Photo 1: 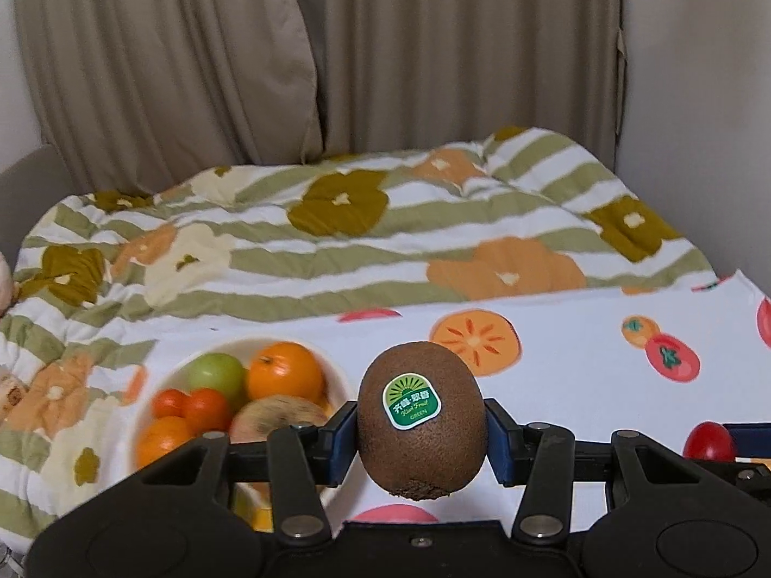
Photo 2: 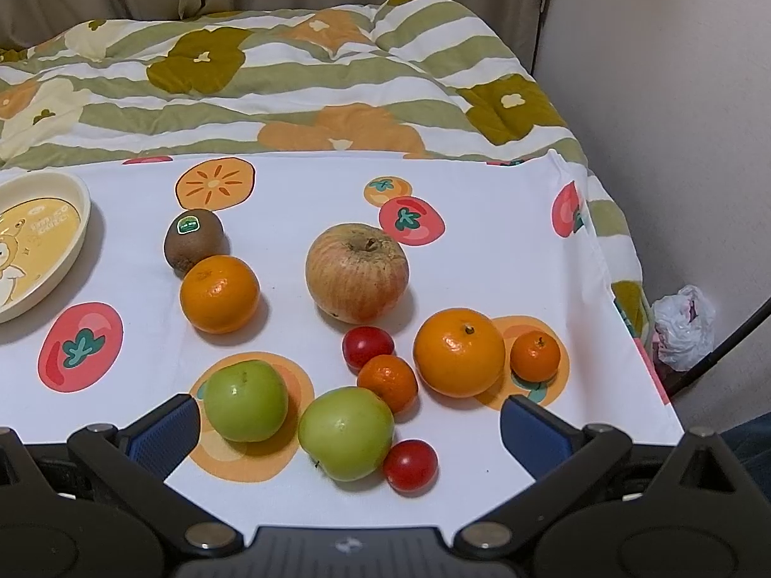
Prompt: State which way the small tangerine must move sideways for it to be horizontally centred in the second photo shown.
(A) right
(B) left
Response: (B) left

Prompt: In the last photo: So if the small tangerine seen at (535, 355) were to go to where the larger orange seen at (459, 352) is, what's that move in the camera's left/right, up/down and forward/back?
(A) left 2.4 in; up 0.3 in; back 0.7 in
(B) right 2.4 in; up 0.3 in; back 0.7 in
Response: (A) left 2.4 in; up 0.3 in; back 0.7 in

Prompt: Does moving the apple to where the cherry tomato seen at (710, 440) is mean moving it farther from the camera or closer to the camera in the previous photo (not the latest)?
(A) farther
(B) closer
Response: (B) closer

